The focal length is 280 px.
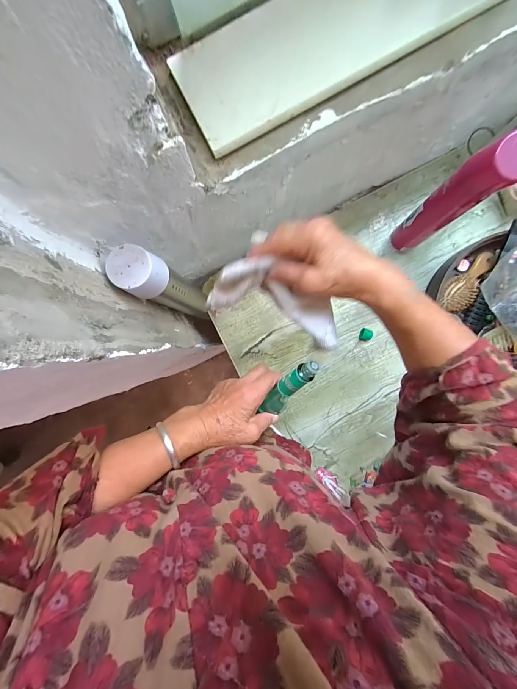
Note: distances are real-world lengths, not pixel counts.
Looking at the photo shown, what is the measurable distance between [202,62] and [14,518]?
0.45 metres

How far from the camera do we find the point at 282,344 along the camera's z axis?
0.56m

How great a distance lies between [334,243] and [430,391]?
0.17 m

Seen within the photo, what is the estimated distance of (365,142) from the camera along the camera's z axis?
0.37 m

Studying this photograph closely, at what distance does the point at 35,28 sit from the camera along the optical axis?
13.3 centimetres

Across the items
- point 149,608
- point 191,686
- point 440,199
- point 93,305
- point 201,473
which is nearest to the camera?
point 191,686

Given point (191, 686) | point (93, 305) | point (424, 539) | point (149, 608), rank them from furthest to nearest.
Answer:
point (93, 305)
point (424, 539)
point (149, 608)
point (191, 686)

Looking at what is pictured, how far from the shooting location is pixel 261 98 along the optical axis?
11.60 inches

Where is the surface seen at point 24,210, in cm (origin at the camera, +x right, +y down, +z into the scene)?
(-18.4, -10.5, 22.1)

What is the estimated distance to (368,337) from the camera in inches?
21.31

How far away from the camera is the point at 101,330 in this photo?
0.25 m

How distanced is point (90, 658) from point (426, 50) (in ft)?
1.84

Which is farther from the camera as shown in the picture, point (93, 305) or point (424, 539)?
point (93, 305)

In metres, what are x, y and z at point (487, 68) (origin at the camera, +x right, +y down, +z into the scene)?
(0.273, -0.329, 0.335)

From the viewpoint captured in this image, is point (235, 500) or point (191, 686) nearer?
point (191, 686)

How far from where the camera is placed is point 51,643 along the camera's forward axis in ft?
0.53

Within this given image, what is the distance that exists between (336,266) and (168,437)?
25.5cm

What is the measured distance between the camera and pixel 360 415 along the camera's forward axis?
1.815 ft

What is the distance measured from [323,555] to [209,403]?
0.694 feet

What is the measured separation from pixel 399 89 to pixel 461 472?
0.39 meters

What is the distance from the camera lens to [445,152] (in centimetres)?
51.6

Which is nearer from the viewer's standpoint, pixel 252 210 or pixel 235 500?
pixel 235 500

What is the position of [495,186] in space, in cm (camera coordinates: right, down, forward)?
(27.0, -18.0, 32.0)
